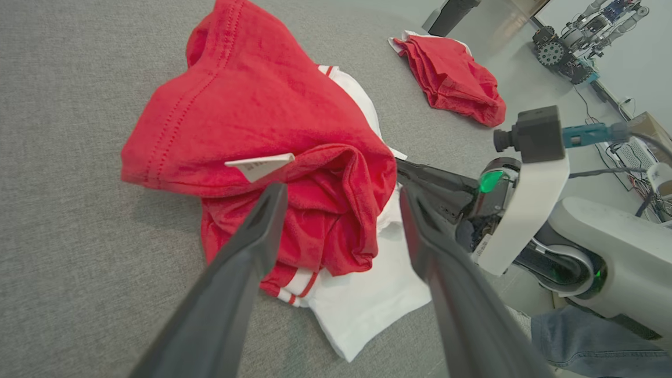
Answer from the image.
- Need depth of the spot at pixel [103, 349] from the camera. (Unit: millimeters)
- 130 mm
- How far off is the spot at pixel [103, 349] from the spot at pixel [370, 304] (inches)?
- 6.2 in
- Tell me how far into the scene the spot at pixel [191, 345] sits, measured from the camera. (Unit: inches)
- 2.2 in
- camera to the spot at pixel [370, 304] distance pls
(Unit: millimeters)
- 209 mm
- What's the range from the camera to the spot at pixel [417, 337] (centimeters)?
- 22.9 cm
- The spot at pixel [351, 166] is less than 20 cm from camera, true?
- yes
